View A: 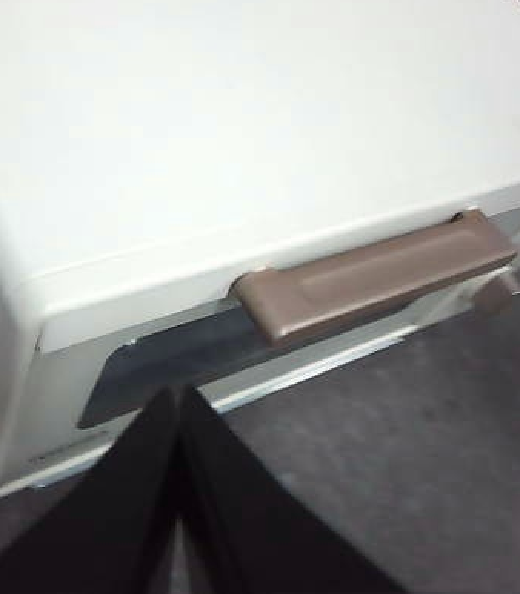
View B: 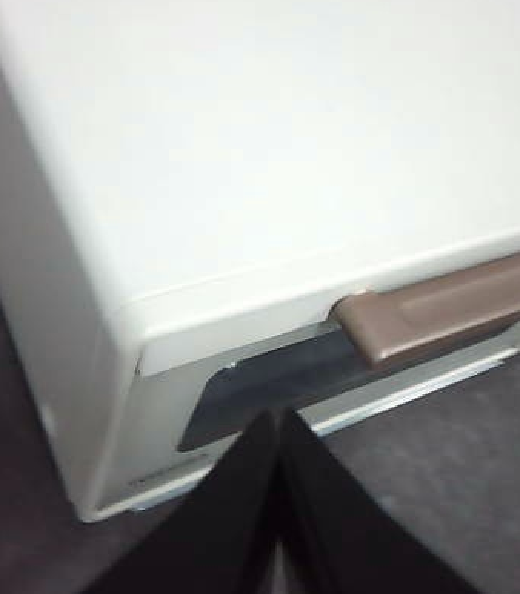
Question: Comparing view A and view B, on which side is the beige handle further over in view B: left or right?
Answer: Right

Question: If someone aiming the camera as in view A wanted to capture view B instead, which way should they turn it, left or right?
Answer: Left

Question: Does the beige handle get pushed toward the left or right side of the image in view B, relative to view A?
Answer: Right

